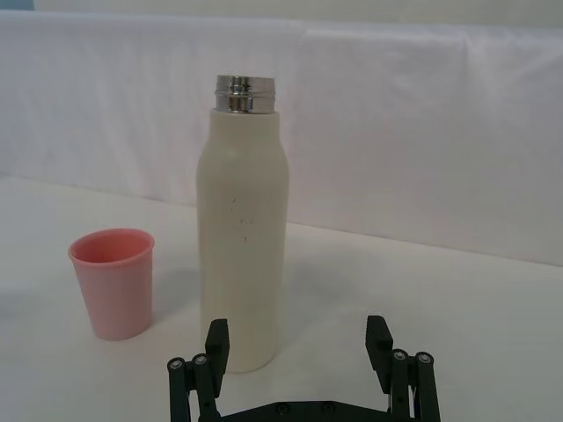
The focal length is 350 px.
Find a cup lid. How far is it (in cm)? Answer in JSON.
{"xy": [113, 282], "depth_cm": 27.7}
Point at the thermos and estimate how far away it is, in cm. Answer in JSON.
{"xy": [243, 255], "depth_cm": 24.1}
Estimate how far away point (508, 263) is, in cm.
48.7
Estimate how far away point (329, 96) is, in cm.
48.2
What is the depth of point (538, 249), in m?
0.49
